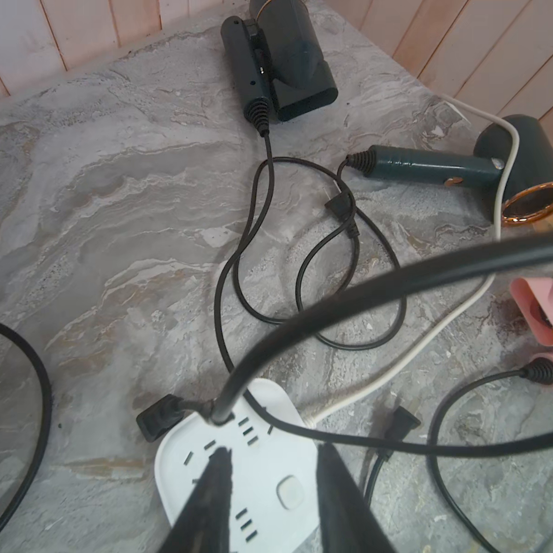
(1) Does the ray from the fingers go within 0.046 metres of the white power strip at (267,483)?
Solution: no
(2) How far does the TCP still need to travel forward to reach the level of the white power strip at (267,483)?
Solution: 58 millimetres
